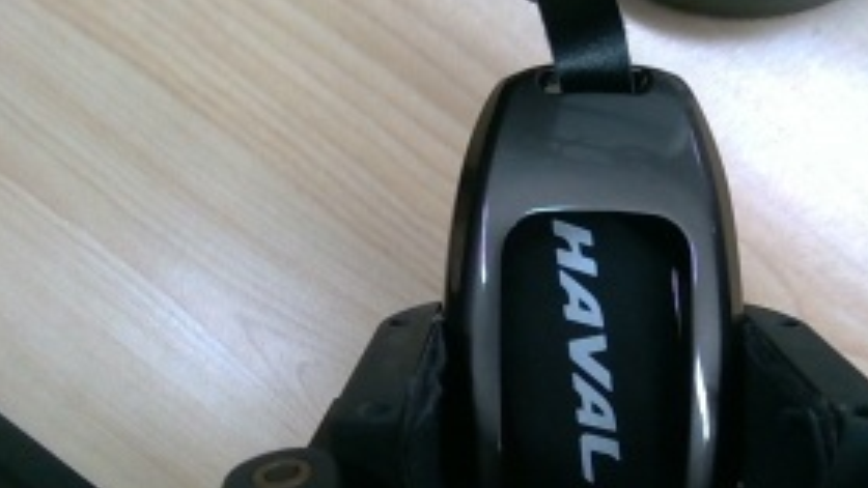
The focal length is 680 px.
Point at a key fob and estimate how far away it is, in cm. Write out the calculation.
Location: (595, 262)
Edge pixels: (449, 377), (735, 377)
Apparent size = 735 − 449 = 286 px
Physical size ≈ 3.8 cm
Distance = focal length × physical size ÷ apparent size = 680 × 3.8 ÷ 286 = 9.0 cm
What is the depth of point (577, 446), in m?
0.091
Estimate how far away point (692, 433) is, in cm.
8.9
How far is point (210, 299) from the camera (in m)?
0.264
